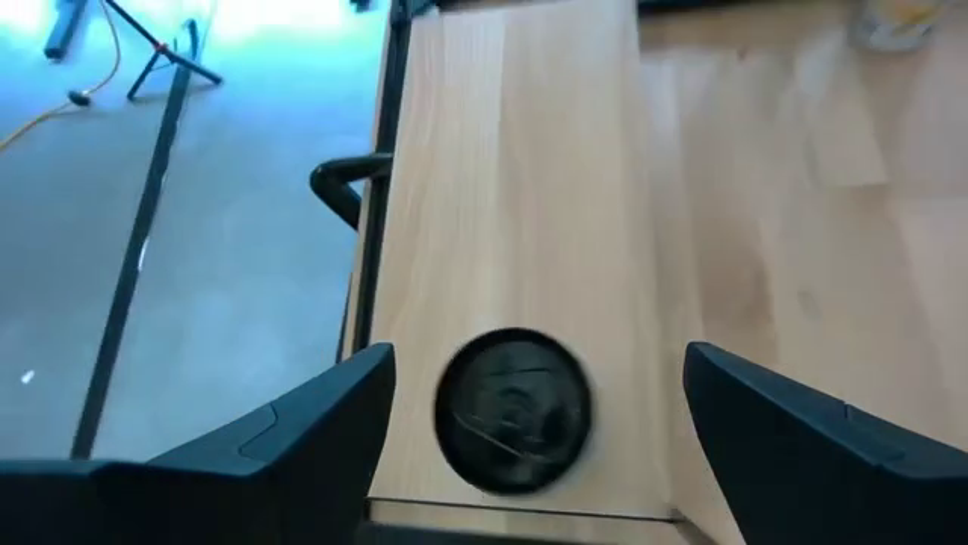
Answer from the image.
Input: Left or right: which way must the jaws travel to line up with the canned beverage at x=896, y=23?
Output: I'd say right.
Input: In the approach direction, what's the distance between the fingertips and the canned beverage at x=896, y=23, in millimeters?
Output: Something like 312 millimeters.
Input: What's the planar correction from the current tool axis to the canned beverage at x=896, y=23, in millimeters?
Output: You'd move 295 millimeters right and 111 millimeters up.
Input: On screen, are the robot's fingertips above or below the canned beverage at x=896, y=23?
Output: The robot's fingertips appear below the canned beverage at x=896, y=23 in the picture.
